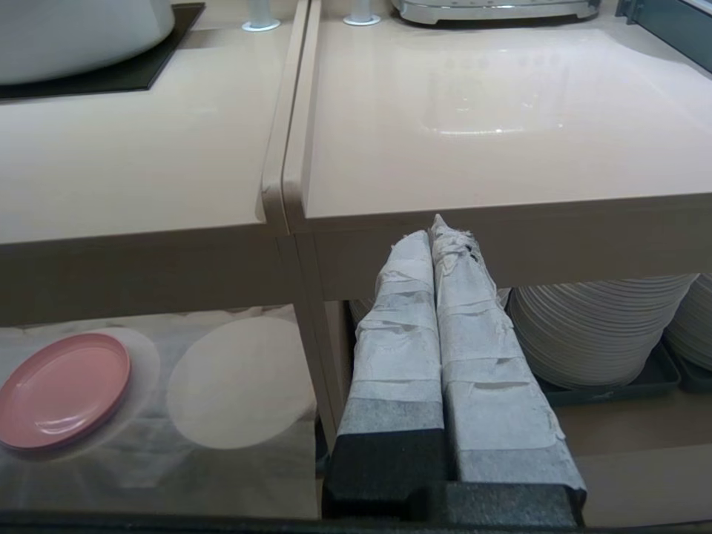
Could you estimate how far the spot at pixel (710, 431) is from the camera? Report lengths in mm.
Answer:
689 millimetres
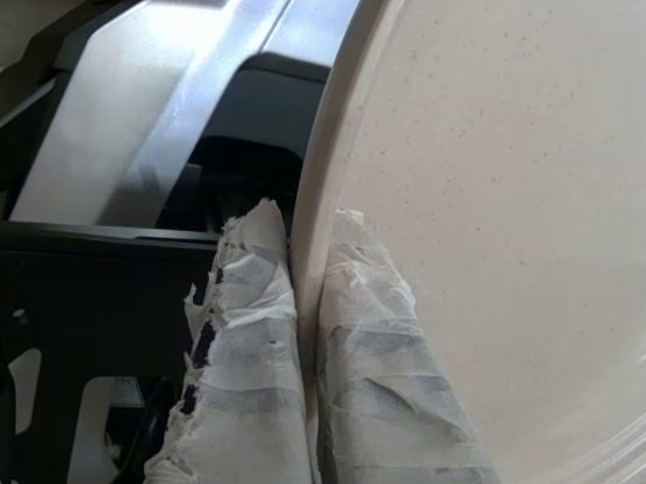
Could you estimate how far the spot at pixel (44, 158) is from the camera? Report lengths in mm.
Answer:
431 millimetres
